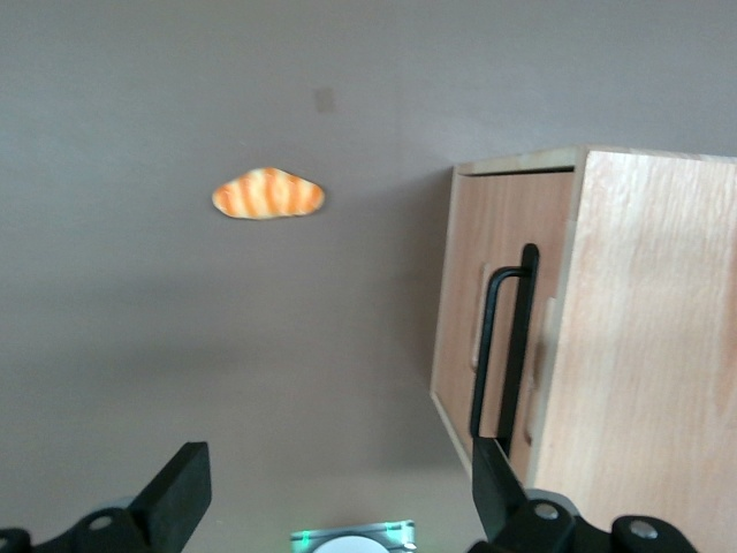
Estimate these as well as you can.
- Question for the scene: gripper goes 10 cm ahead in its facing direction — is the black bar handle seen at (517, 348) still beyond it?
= yes
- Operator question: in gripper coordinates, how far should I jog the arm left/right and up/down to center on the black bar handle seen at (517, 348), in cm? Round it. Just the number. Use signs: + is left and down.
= [-14, 4]
